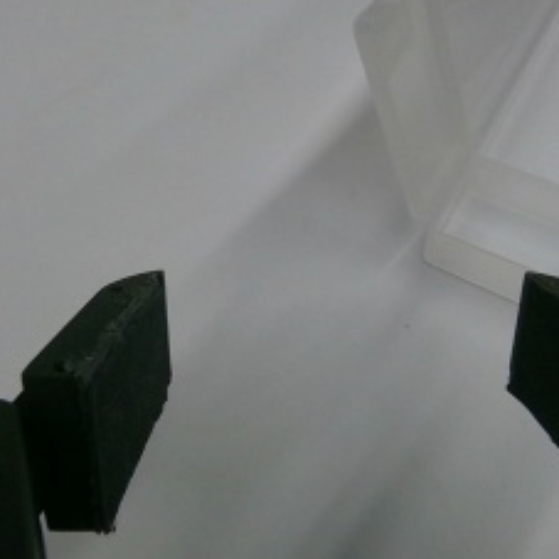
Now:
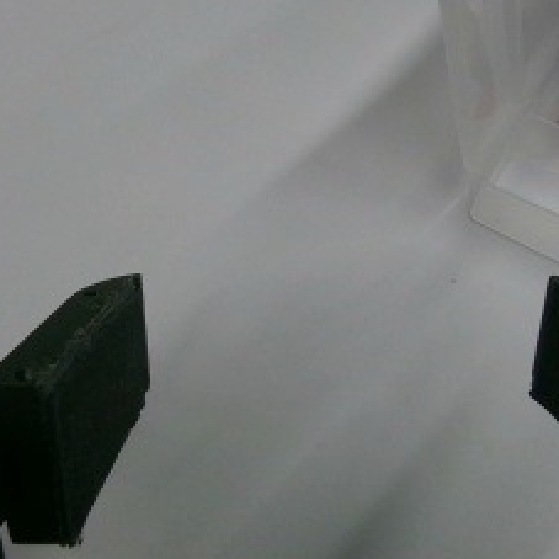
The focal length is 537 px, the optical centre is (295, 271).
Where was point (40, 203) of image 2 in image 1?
[8, 270]
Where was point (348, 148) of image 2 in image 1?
[305, 198]
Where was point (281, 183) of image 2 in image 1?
[241, 236]
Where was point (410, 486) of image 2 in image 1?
[367, 536]
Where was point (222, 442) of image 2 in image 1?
[186, 502]
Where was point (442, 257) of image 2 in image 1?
[396, 302]
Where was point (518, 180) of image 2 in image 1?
[470, 220]
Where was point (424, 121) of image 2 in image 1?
[379, 166]
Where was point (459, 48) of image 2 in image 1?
[392, 109]
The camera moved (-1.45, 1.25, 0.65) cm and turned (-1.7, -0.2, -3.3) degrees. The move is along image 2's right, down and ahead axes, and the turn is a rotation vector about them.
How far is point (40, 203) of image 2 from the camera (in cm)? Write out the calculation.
Same point in image 1: (8, 270)
Lens distortion: small
With the camera's turn undone = (8, 270) rotated by (1.7, 0.2, 3.3) degrees = (11, 238)
Shift in y = 238 - 203 = 35 px
Pixels from centre = 238 - 271 = -33 px
Depth = (focal length * move down - pixels from centre * move ahead) / shift = (537 * 1.25 - (-33) * 0.65) / 35 = (671.25 - (-21.45)) / 35 = 692.7 / 35 = 19.8 cm
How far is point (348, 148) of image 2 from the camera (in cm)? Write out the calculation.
Same point in image 1: (305, 198)
Lens distortion: small
With the camera's turn undone = (305, 198) rotated by (1.7, 0.2, 3.3) degrees = (312, 182)
Shift in x = 312 - 348 = -36 px
Pixels from centre = 312 - 295 = 17 px
Depth = (focal length * move right - pixels from centre * move ahead) / shift = (537 * (-1.45) - 17 * 0.65) / (-36) = (-778.65 - 11.05) / (-36) = -789.7 / (-36) = 21.9 cm
